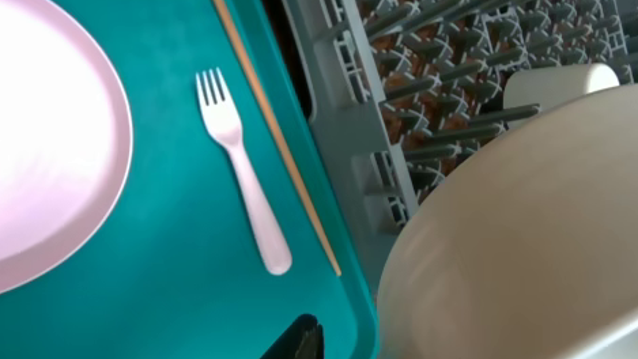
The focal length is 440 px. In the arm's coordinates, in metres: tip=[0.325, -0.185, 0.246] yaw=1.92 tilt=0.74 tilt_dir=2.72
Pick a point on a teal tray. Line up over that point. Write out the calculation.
Teal tray: pixel (121, 342)
Where the gripper would land: (175, 239)
Offset right in the image: about -0.031 m
Offset up in the image: about -0.067 m
Image right, in the arm's axes = (cos(yaw), sin(yaw)) = (cos(1.92), sin(1.92)) = (-0.342, 0.940)
Image up, in the arm's axes = (-sin(yaw), cos(yaw)) = (-0.940, -0.342)
Move = offset right * image right + offset up * image up = -0.031 * (-0.342, 0.940) + (-0.067) * (-0.940, -0.342) = (0.074, -0.006) m
Target = tip + move = (0.325, -0.185) + (0.074, -0.006) = (0.399, -0.191) m
Length of the move = sqrt(0.074^2 + (-0.006)^2) = 0.074 m
Lined up already (within 0.02 m)? 0.074 >= 0.02, so no
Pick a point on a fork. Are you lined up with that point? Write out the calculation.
Fork: pixel (219, 110)
Where the gripper would land: (175, 239)
Offset right in the image: about 0.026 m
Offset up in the image: about 0.093 m
Image right, in the arm's axes = (cos(yaw), sin(yaw)) = (cos(1.92), sin(1.92)) = (-0.342, 0.940)
Image up, in the arm's axes = (-sin(yaw), cos(yaw)) = (-0.940, -0.342)
Move = offset right * image right + offset up * image up = 0.026 * (-0.342, 0.940) + 0.093 * (-0.940, -0.342) = (-0.096, -0.007) m
Target = tip + move = (0.325, -0.185) + (-0.096, -0.007) = (0.229, -0.192) m
Length of the move = sqrt((-0.096)^2 + (-0.007)^2) = 0.096 m
Lined up (within 0.02 m)? 0.096 >= 0.02, so no
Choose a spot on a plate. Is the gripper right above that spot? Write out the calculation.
Plate: pixel (25, 64)
Where the gripper would land: (175, 239)
Offset right in the image: about -0.088 m
Offset up in the image: about 0.107 m
Image right, in the arm's axes = (cos(yaw), sin(yaw)) = (cos(1.92), sin(1.92)) = (-0.342, 0.940)
Image up, in the arm's axes = (-sin(yaw), cos(yaw)) = (-0.940, -0.342)
Move = offset right * image right + offset up * image up = -0.088 * (-0.342, 0.940) + 0.107 * (-0.940, -0.342) = (-0.070, -0.119) m
Target = tip + move = (0.325, -0.185) + (-0.070, -0.119) = (0.255, -0.304) m
Length of the move = sqrt((-0.070)^2 + (-0.119)^2) = 0.138 m
Lined up (within 0.02 m)? 0.138 >= 0.02, so no
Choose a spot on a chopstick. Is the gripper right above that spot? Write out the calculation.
Chopstick: pixel (219, 2)
Where the gripper would land: (175, 239)
Offset right in the image: about 0.024 m
Offset up in the image: about 0.173 m
Image right, in the arm's axes = (cos(yaw), sin(yaw)) = (cos(1.92), sin(1.92)) = (-0.342, 0.940)
Image up, in the arm's axes = (-sin(yaw), cos(yaw)) = (-0.940, -0.342)
Move = offset right * image right + offset up * image up = 0.024 * (-0.342, 0.940) + 0.173 * (-0.940, -0.342) = (-0.171, -0.037) m
Target = tip + move = (0.325, -0.185) + (-0.171, -0.037) = (0.154, -0.222) m
Length of the move = sqrt((-0.171)^2 + (-0.037)^2) = 0.175 m
Lined up (within 0.02 m)? 0.175 >= 0.02, so no
